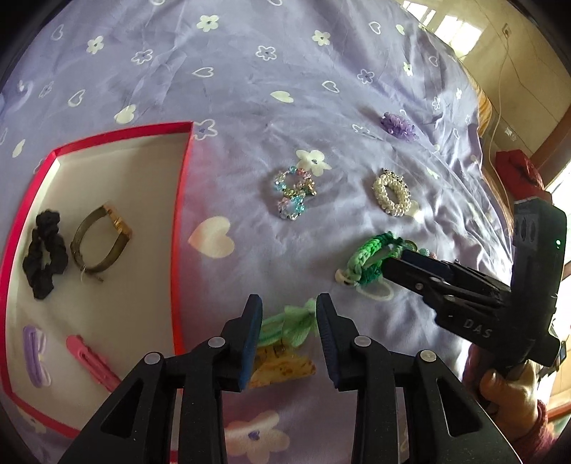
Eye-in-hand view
1. How far does the camera sit from the surface at (206, 230) in inches? Roughly is fine. Return JSON.
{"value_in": 7}
2. How far is the surface at (313, 275) from me, looking through this camera in inches? Roughly is fine. Return JSON.
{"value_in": 7}
3. depth from camera for the surface at (311, 184)
Answer in inches. Roughly is fine. Return JSON.
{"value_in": 9}
4. What distance separates the surface at (387, 119) from the camera in inches? Roughly is fine. Return JSON.
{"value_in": 14}
5. Which is nearer to us in this shot, the surface at (311, 258) or the surface at (237, 399)? Return JSON.
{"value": "surface at (237, 399)"}
6. Say how far the surface at (311, 258) is from the surface at (387, 119). Answer in inches. Roughly is fine. Return JSON.
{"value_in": 14}
